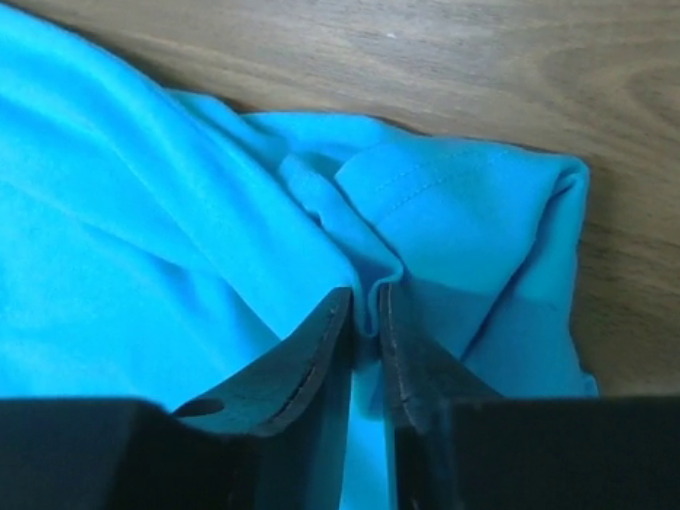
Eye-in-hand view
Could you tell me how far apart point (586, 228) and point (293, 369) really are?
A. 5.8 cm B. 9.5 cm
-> B
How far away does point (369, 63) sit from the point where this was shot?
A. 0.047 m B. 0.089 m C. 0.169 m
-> C
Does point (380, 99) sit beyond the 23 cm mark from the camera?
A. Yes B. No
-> B
